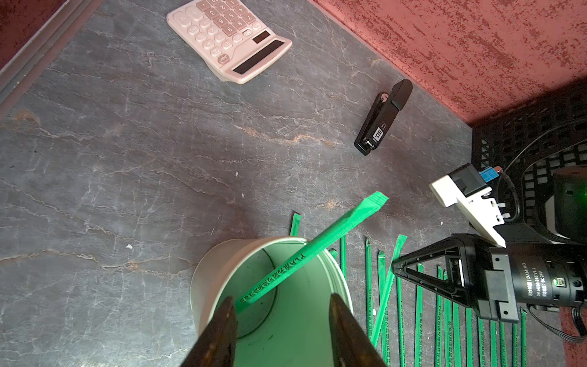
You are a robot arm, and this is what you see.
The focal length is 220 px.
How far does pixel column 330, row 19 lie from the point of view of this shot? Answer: It's roughly 0.454 m from the lens.
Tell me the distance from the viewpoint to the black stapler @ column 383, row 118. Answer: 0.399 m or so.
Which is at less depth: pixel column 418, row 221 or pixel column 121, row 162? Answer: Pixel column 121, row 162 is nearer.
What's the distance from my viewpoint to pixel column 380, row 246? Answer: 0.393 m from the camera.
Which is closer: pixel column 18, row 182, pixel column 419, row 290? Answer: The nearer one is pixel column 18, row 182.
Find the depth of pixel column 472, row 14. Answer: Around 0.424 m.
